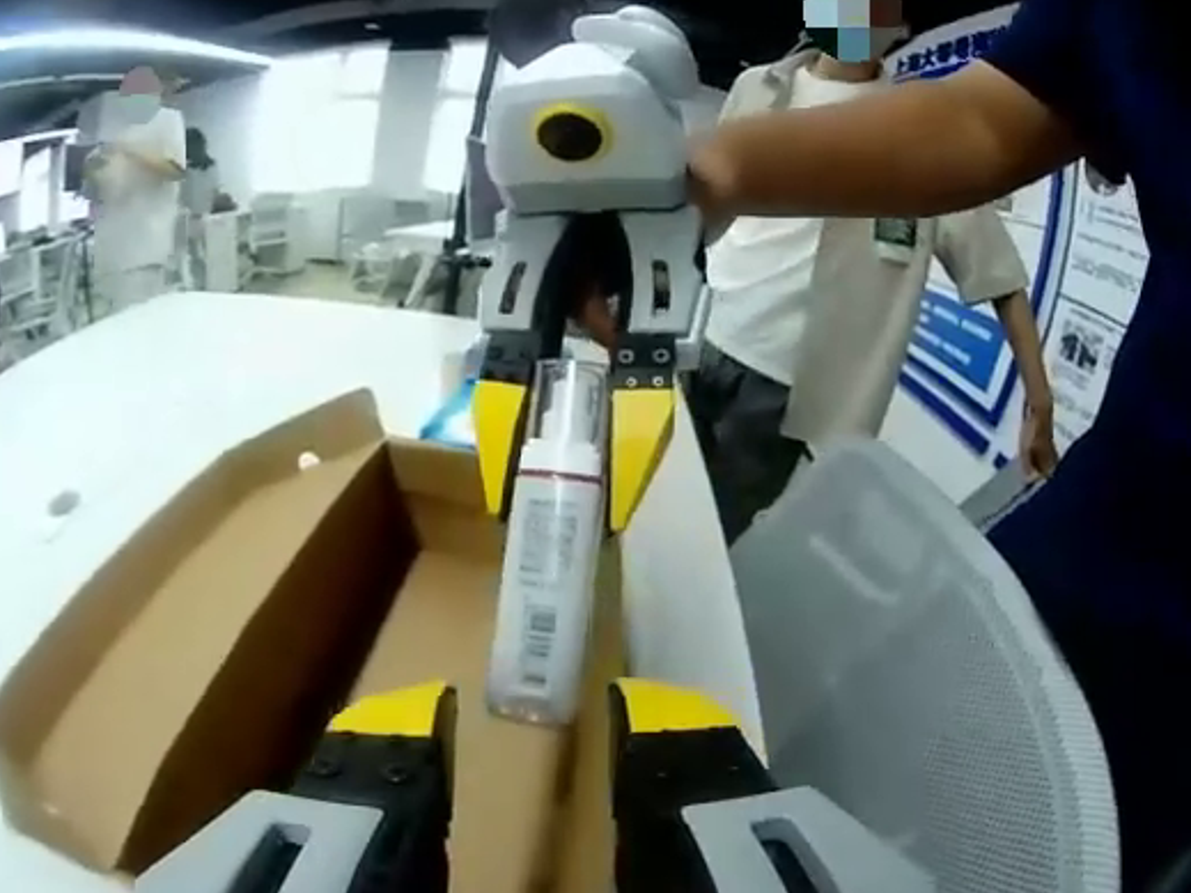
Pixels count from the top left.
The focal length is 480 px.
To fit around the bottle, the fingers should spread 28 millimetres.
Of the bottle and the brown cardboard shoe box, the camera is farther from the brown cardboard shoe box.
